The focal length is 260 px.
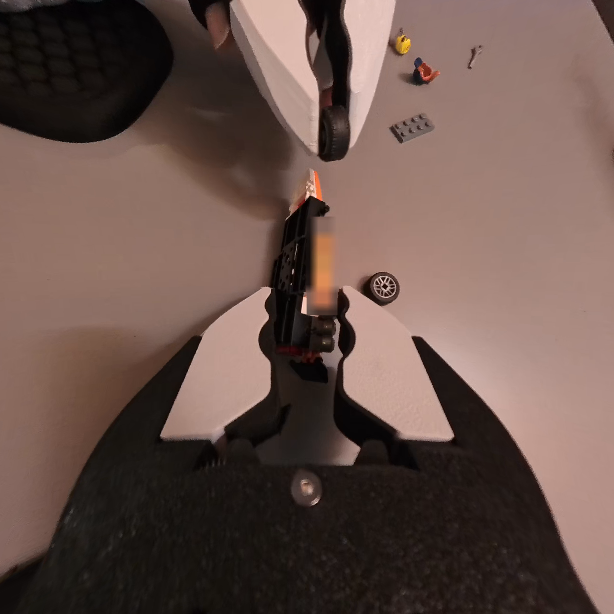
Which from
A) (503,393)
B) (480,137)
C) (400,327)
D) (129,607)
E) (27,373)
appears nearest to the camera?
(129,607)

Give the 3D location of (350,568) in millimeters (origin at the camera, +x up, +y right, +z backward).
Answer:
(-41, 7, -40)

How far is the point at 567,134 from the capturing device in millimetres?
222

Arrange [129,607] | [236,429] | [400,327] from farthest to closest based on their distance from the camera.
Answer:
[400,327] > [236,429] > [129,607]

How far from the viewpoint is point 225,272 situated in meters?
0.164

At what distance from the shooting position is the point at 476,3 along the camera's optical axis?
0.253 metres

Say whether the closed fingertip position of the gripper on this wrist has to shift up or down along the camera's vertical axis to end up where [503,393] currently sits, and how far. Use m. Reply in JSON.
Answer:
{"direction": "down", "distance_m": 0.063}

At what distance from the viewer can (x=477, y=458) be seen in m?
0.058

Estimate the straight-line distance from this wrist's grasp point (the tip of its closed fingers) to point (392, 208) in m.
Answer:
0.099

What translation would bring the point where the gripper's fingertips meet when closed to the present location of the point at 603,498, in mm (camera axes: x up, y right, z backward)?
(-121, 174, -7)

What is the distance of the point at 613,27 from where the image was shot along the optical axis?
264 millimetres

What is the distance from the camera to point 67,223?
162 mm

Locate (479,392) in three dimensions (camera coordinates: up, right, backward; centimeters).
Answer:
(-5.3, 10.7, -16.0)

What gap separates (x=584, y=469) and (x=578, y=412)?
0.107 feet

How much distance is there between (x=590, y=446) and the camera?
0.158 meters

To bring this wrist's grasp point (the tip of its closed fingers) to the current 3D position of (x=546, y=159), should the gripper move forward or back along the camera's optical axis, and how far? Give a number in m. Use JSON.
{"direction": "forward", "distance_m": 0.068}

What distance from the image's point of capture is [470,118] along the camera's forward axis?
0.216 metres

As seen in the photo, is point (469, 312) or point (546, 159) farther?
point (546, 159)

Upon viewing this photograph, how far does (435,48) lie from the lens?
0.233m

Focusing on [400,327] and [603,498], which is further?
[603,498]

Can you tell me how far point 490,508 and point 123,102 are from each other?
0.882ft

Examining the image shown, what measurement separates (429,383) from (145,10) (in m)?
0.308

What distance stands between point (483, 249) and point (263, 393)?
0.191 meters

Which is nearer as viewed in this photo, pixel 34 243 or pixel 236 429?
pixel 236 429

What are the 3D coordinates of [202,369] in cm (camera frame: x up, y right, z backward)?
(-1.9, -3.2, -8.0)

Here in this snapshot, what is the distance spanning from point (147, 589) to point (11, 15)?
322mm

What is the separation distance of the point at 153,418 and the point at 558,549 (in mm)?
87
